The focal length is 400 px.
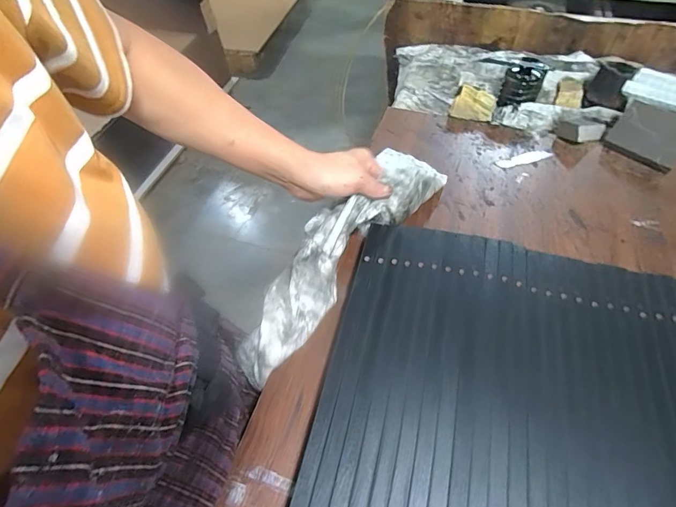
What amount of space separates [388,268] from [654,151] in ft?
1.48

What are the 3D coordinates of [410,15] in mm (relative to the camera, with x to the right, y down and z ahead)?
(149, -491, 829)

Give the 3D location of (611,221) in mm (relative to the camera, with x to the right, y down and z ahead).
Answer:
(370, -44, 543)

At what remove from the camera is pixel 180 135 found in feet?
1.34

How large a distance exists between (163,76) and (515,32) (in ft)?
2.29

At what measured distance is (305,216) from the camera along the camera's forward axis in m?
1.86

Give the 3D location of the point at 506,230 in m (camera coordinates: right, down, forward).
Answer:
(0.230, -0.031, 0.548)

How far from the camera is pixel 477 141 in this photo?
0.66m

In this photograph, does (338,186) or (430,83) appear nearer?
(338,186)

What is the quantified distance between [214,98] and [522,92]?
0.53 meters

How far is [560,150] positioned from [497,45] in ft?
1.02

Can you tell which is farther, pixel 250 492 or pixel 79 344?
pixel 250 492

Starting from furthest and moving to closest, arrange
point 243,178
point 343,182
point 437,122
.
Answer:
point 243,178 → point 437,122 → point 343,182

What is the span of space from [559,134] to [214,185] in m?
1.72

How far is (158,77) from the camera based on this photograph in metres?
0.36

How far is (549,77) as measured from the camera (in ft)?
2.47

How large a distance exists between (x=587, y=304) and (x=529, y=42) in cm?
59.2

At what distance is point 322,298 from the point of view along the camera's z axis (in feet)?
1.44

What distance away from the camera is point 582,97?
0.70 m

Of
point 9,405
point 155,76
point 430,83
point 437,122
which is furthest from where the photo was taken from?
point 430,83

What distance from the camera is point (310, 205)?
1853mm

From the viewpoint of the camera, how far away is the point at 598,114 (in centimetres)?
67.1
